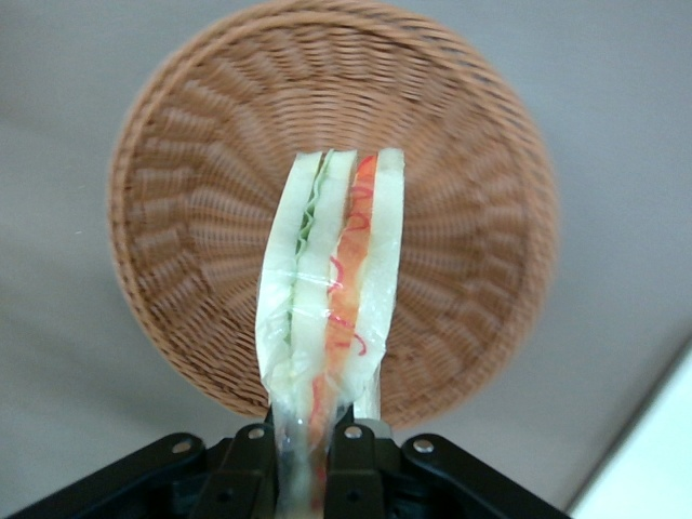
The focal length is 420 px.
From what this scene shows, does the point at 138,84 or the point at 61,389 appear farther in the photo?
the point at 61,389

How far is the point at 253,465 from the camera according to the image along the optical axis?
10.1 cm

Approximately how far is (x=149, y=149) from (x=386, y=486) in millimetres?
255

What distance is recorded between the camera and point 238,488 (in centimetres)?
8.8

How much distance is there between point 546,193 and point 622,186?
3.64 inches

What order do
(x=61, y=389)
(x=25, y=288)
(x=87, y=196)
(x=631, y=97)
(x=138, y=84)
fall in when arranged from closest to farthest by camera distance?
(x=631, y=97) < (x=138, y=84) < (x=87, y=196) < (x=25, y=288) < (x=61, y=389)

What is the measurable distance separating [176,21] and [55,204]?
0.18m

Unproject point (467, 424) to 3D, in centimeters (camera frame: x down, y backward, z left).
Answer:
(14.1, -36.9, -10.5)

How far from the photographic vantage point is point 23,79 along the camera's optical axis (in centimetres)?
31.1

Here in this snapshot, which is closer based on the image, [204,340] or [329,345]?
[329,345]

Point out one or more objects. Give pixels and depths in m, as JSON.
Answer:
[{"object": "basket", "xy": [455, 207], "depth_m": 0.301}, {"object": "sandwich", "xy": [330, 291], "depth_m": 0.147}]

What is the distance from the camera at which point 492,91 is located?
0.766 ft

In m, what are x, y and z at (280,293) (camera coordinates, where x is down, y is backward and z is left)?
(0.010, -0.147, 0.024)

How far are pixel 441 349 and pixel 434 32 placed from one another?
21.3cm

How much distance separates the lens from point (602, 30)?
10.55 inches

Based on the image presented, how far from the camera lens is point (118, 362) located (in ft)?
1.25

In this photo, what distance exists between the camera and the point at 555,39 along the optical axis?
0.27m

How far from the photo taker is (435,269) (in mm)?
317
